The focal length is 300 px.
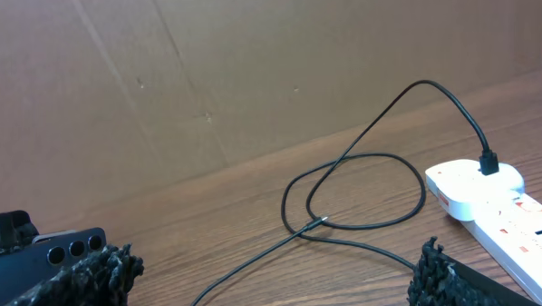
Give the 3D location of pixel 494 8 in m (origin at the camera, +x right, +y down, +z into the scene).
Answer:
(0.400, -0.258, 0.516)

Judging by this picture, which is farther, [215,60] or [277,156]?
[277,156]

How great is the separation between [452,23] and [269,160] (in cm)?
42.6

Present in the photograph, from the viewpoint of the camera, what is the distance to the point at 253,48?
0.561 m

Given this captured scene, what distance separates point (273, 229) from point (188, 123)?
329 mm

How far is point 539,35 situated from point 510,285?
535 mm

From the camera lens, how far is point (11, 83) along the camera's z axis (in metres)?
0.603

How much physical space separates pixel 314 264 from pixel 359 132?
0.330 meters

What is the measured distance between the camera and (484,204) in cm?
26.4

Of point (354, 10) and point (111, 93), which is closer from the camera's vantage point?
point (354, 10)

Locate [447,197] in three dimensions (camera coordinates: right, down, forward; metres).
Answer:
(0.172, 0.043, 0.282)

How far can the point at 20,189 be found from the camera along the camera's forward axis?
70.7cm

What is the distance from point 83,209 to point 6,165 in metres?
0.189

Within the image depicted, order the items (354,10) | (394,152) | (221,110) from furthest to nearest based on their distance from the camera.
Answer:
1. (221,110)
2. (354,10)
3. (394,152)

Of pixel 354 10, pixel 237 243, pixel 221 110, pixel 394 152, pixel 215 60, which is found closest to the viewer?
pixel 237 243

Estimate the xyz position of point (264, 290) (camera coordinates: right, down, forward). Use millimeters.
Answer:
(-7, 150, 319)

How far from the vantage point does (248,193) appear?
52.0 centimetres

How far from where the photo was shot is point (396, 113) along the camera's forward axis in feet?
1.952

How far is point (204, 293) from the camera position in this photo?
0.332m

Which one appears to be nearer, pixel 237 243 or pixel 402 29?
pixel 237 243

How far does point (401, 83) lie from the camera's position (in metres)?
0.576

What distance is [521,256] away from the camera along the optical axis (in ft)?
0.736

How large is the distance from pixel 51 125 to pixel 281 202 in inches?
21.27
